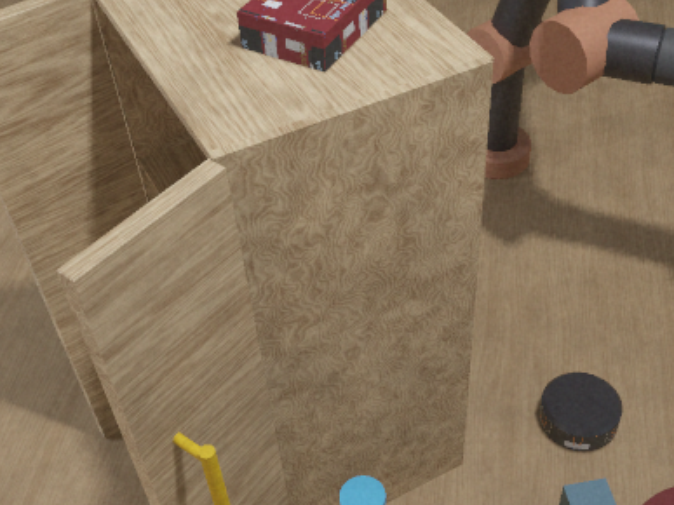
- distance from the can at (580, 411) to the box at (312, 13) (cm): 54
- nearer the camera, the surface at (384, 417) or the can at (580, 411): surface at (384, 417)
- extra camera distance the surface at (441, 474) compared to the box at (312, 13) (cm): 33
